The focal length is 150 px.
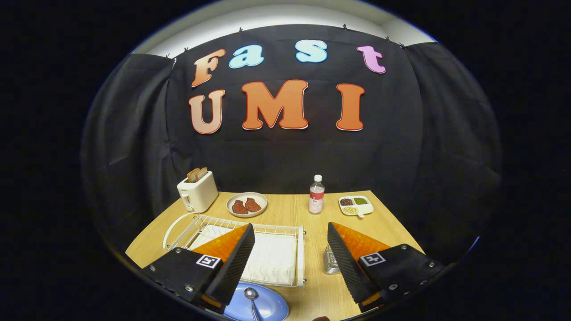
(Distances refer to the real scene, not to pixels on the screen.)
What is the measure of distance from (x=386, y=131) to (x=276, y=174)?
69.9 cm

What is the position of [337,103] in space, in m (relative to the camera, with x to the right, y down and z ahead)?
(0.250, -0.376, 0.660)

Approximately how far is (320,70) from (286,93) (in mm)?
247

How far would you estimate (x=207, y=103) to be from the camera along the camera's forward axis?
2.267 feet

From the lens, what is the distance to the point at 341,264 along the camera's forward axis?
8.3 cm

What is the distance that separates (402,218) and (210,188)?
1.22 m

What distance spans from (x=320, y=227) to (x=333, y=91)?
73.5cm

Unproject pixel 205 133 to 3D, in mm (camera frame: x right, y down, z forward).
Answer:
(-509, -226, 760)

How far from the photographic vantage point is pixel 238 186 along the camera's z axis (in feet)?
2.83

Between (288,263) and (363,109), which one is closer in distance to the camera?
(288,263)

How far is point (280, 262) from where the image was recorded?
33.4 cm

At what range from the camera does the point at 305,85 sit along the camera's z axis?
2.096ft

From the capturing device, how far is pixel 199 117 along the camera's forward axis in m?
0.72

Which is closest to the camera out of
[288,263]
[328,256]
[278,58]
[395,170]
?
[328,256]

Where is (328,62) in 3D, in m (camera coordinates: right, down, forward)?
(0.211, -0.656, 0.577)

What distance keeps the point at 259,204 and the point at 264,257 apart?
0.32 m

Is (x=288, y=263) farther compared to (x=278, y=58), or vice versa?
(x=278, y=58)

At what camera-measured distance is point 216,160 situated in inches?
32.17

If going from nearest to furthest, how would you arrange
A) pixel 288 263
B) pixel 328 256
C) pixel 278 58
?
pixel 328 256 → pixel 288 263 → pixel 278 58

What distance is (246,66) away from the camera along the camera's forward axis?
1.995 feet

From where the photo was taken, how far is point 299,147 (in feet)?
2.49

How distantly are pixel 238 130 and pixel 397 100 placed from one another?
3.141ft

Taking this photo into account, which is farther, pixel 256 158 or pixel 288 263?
pixel 256 158
